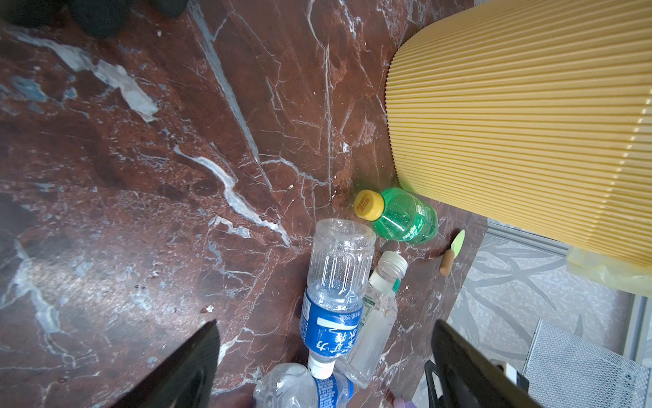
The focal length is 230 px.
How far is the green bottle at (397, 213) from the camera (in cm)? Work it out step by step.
Actual size ≈ 5.8 cm
Edges: (385, 238), (408, 193)
Size in pixels = √((408 - 385)² + (238 - 193)²) = 51 px
Depth = focal length · actual size / size in pixels = 230 · 5.8 / 51 = 26.2 cm
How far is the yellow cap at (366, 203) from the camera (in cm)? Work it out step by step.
Actual size ≈ 3.2 cm
Edges: (355, 198), (382, 212)
Size in pixels = √((382 - 355)² + (212 - 198)²) = 30 px
Depth = focal length · actual size / size in pixels = 230 · 3.2 / 30 = 24.5 cm
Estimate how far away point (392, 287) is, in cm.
31.9
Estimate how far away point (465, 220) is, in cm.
62.2
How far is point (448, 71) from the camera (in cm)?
22.4
